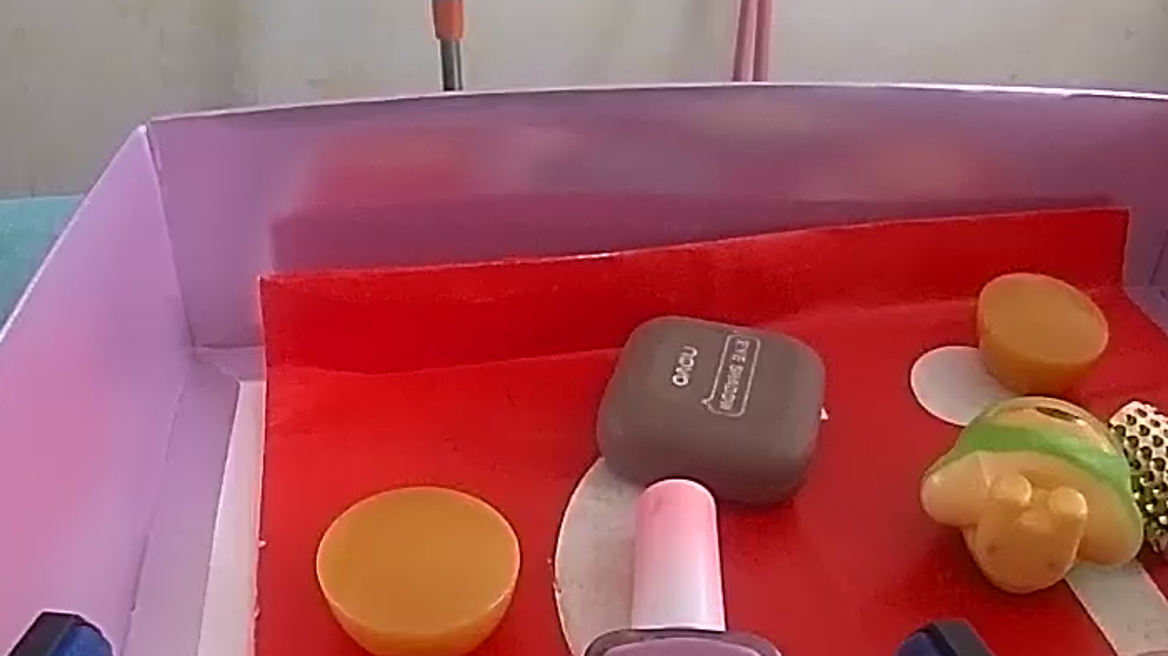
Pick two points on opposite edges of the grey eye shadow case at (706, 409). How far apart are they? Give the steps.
True size ≈ 4.7 cm
Endpoints: (604, 389), (817, 432)
Size in the image = √((817 - 604)² + (432 - 389)²) = 217 px
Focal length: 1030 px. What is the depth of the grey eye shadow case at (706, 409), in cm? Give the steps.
Distance = focal length × true size / size in the image = 1030 × 4.7 / 217 = 22.3 cm
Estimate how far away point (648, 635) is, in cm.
16.4
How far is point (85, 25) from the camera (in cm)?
114.6
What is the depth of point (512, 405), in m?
0.244
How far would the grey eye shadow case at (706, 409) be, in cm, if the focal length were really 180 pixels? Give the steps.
Distance = focal length × true size / size in the image = 180 × 4.7 / 217 = 3.9 cm
